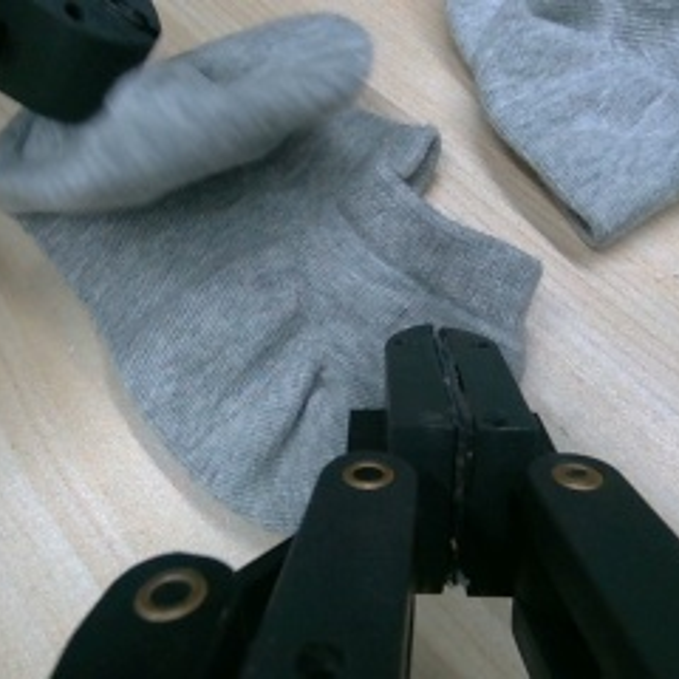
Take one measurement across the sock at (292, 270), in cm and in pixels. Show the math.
Real size ≈ 7.4 cm
Edge pixels: (128, 386), (432, 173)
Apparent size = √((432 - 128)² + (386 - 173)²) = 371 px
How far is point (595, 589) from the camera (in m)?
0.052
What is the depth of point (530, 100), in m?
0.133
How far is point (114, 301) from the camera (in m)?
0.121
